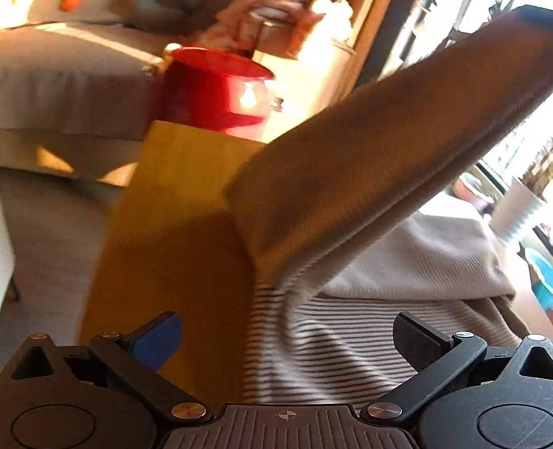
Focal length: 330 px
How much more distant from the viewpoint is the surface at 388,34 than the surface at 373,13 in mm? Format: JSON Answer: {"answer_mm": 343}
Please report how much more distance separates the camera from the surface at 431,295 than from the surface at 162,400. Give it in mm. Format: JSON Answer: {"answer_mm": 181}
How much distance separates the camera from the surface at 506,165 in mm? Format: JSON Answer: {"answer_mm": 2155}
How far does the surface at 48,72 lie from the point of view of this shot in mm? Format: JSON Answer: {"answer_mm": 658}
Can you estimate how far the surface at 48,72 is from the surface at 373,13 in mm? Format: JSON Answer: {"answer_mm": 976}
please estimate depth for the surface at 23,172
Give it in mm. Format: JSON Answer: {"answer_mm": 872}
